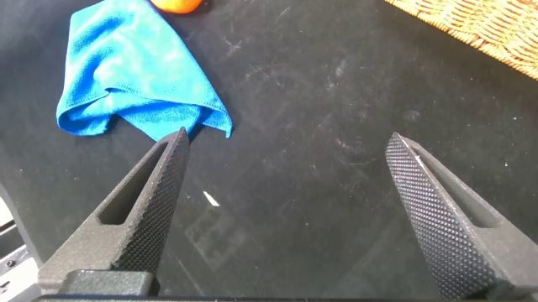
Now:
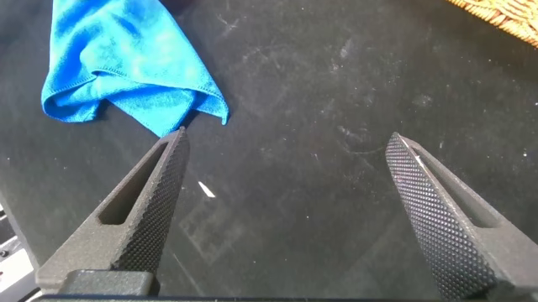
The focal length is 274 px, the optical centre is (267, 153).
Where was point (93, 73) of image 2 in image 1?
[106, 89]
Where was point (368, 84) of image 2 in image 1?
[362, 100]
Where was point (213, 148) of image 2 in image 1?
[217, 160]
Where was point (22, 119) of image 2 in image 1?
[35, 132]
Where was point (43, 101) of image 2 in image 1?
[58, 116]
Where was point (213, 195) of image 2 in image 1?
[217, 204]
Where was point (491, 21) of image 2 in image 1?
[471, 44]
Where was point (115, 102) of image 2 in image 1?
[125, 117]
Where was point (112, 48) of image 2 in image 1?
[124, 66]
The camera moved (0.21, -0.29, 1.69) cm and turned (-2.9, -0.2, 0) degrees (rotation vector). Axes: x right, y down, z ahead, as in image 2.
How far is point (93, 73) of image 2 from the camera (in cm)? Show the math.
Same point in image 1: (106, 89)
Lens distortion: small
Without the rotation = (106, 89) rotated by (2.9, 0.2, 0) degrees = (105, 74)
Parallax in x = 105 − 93 = 12 px
Pixels from centre = 105 − 267 = -162 px
Depth = (focal length × move right − pixels from centre × move ahead) / parallax = (274 × 0.21 − (-162) × 1.69) / 12 = (57.54 − (-273.78)) / 12 = 331.32 / 12 = 27.6 cm
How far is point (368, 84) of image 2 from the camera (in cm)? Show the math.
Same point in image 1: (362, 100)
Lens distortion: small
Without the rotation = (362, 100) rotated by (2.9, 0.2, 0) degrees = (364, 85)
Parallax in x = 364 − 368 = -4 px, too small to triangulate
Estimated depth ≈ 23.7 cm
